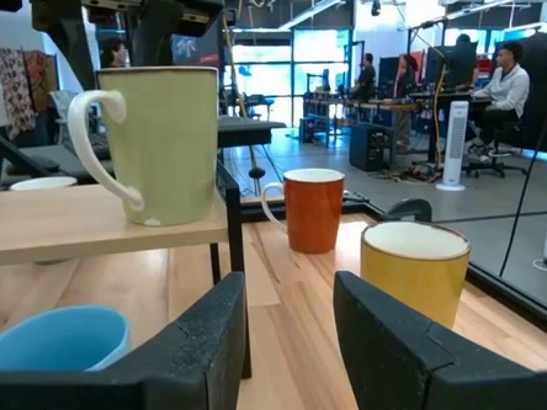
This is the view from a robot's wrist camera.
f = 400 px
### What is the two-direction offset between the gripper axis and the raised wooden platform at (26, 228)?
The in-plane displacement from the gripper axis to the raised wooden platform at (26, 228) amounts to 20.1 centimetres to the left and 6.8 centimetres down.

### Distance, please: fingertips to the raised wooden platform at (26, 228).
Around 29.6 centimetres to the raised wooden platform at (26, 228).

